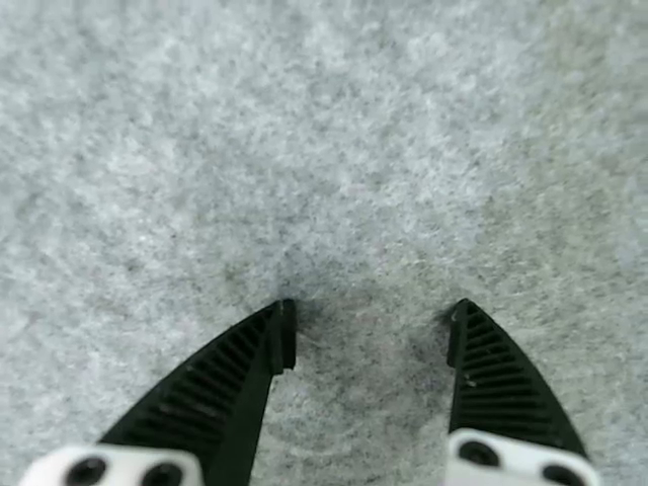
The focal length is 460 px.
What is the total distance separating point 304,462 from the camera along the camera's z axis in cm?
17.3

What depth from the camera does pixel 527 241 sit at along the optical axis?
13.9 cm

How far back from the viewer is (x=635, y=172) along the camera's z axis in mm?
132

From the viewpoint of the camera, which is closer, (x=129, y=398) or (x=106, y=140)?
(x=106, y=140)

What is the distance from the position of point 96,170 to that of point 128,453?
0.268 ft

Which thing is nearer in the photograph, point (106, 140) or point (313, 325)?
point (106, 140)

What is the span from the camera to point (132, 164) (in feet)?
0.42

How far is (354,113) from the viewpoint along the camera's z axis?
0.405 ft

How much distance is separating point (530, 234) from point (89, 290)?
135mm

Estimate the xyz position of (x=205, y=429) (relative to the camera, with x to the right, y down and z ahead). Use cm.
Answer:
(-1.9, 3.5, 8.4)

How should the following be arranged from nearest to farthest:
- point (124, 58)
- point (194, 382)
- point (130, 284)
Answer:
point (194, 382) < point (124, 58) < point (130, 284)

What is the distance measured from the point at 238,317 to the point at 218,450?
69 mm

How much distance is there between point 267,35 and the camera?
11.6cm

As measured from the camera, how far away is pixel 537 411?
0.286ft

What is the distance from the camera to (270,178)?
130 mm

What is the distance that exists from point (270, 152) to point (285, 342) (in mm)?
52

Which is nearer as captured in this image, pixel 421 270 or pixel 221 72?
pixel 221 72

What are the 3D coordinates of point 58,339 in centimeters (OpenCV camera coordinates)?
(-8.2, 3.3, 15.0)

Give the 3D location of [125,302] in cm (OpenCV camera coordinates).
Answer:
(-5.8, 2.0, 14.5)

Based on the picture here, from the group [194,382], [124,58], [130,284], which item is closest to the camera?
[194,382]

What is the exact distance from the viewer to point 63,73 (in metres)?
0.12

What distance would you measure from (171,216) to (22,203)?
41 mm
